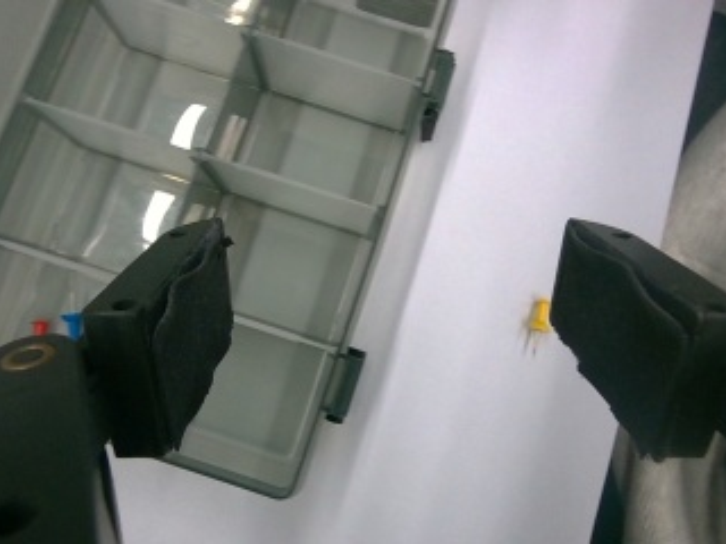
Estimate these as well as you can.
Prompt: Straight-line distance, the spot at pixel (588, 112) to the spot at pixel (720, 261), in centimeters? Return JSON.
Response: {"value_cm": 10.7}

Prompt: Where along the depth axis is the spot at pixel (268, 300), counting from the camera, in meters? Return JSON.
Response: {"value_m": 0.200}

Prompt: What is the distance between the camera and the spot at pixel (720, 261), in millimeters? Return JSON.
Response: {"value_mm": 248}

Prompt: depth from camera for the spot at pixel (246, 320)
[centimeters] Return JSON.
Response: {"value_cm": 18.0}

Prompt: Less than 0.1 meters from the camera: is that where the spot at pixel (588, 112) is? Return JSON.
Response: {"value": false}

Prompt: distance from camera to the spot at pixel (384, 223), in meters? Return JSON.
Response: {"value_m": 0.167}

